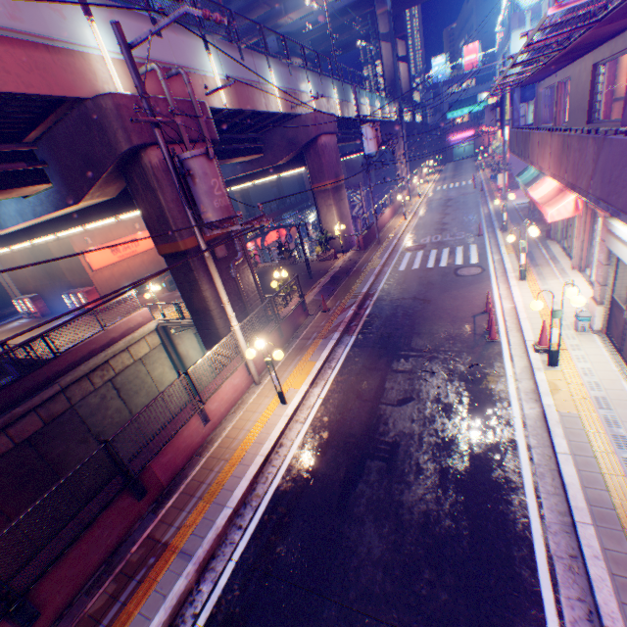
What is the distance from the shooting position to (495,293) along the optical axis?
12977mm

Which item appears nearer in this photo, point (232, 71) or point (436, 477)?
point (436, 477)

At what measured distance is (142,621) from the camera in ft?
17.7

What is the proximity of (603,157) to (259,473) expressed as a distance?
9.60 metres

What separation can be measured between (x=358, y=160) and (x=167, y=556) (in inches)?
2494

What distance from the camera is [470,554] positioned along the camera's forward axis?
17.3ft

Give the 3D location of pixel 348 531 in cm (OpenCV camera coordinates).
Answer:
(68, 423, 609)

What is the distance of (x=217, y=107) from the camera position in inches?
513

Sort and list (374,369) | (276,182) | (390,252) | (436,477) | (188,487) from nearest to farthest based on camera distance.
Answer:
(436,477) < (188,487) < (374,369) < (390,252) < (276,182)

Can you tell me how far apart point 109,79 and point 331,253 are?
15.0m

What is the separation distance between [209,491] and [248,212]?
6138 centimetres

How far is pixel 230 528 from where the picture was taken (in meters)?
6.70

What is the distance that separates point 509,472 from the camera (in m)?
6.34

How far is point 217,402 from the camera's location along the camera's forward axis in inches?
371

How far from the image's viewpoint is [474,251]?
58.6 ft

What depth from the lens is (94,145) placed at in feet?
30.0

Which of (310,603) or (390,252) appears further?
(390,252)

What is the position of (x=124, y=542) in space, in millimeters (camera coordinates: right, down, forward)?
(-4065, 4931, 6758)

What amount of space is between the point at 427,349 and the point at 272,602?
796 cm

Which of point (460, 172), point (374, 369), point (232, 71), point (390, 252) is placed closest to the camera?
point (374, 369)

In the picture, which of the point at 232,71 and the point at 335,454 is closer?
the point at 335,454

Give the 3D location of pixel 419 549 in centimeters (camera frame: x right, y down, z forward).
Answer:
(188, 416, 554)

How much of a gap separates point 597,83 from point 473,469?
39.7 ft
